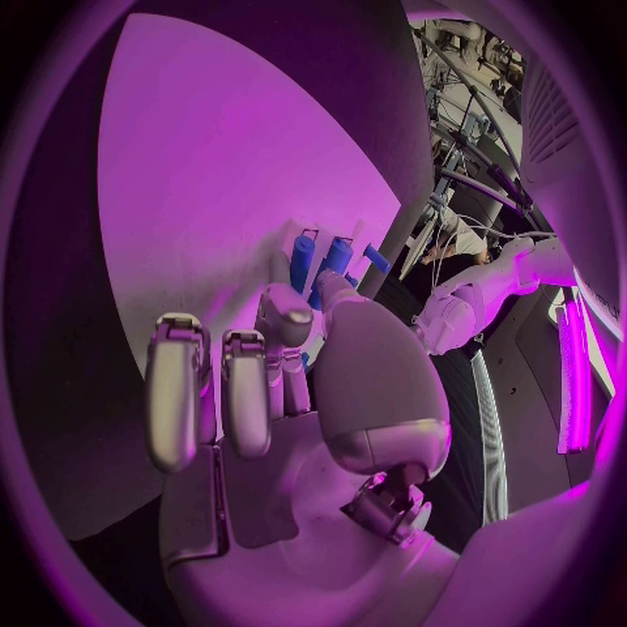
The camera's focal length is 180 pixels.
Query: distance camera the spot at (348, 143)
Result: 0.113 meters.
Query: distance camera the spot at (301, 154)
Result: 0.093 meters.
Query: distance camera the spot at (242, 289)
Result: 0.123 meters.
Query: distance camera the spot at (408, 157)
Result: 0.204 meters.
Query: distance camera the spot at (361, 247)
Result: 0.240 meters.
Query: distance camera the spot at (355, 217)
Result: 0.189 meters.
